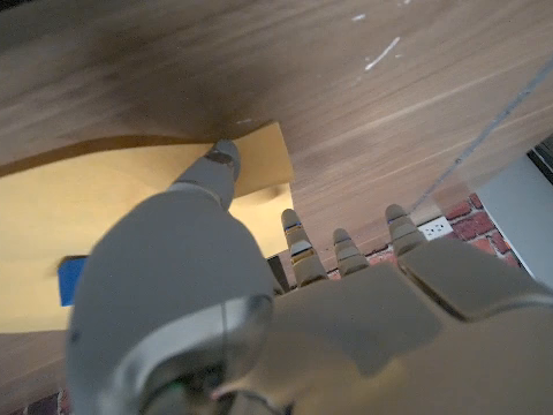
### For this image, determine the depth of the surface at x=550, y=106. Give it in inches.
12.3

### What's the z-distance of the surface at x=423, y=54 from the camera (inches)?
6.1

### Okay, the surface at x=379, y=25 versus the surface at x=552, y=54: which one's closer to the camera?
surface at x=379, y=25

### How far does the camera sit from the surface at x=211, y=16 (inches)?
3.8

### The surface at x=145, y=189 — depth (inches)?
5.5

### Determine the distance from the surface at x=145, y=189 to the surface at x=28, y=181. Give it in inches.
1.8

